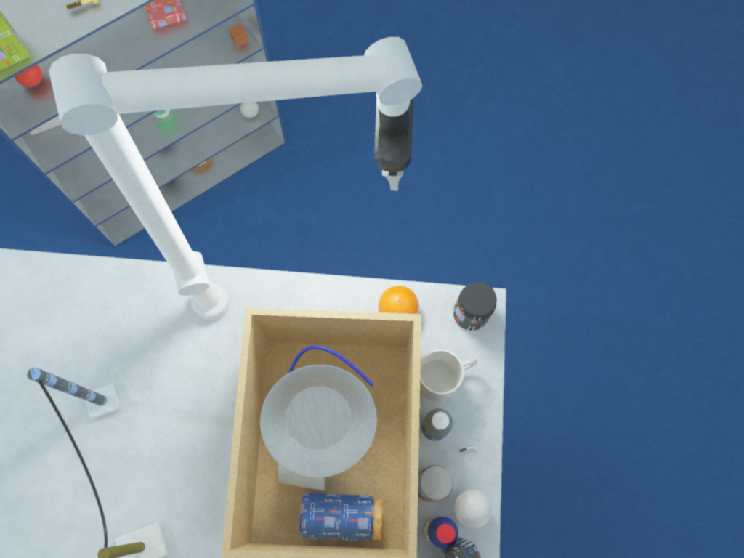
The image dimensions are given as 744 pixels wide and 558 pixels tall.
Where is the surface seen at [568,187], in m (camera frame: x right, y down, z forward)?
(0.658, -0.308, 2.404)

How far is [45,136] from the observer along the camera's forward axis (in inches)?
72.42

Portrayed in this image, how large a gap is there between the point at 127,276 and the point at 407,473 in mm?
695

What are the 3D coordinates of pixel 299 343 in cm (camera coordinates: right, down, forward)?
(-14.4, 12.8, 142.6)

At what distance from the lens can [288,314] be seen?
122.0 cm

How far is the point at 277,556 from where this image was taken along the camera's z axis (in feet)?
3.62

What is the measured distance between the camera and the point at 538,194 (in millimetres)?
2395

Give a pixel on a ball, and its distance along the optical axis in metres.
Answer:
[472, 508], 1.275 metres

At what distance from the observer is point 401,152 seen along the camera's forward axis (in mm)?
985

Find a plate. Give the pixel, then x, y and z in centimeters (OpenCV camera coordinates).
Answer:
(318, 421), at (-9.2, 24.5, 124.1)

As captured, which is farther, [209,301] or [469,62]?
[469,62]

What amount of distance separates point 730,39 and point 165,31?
6.559 feet

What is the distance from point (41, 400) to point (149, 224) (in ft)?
1.97

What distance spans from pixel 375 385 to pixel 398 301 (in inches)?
6.74

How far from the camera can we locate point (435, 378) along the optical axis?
140.7 cm

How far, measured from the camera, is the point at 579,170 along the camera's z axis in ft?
7.95

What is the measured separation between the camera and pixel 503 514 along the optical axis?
2.09 metres

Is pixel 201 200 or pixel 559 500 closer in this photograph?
pixel 559 500

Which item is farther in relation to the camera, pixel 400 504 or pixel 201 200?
pixel 201 200
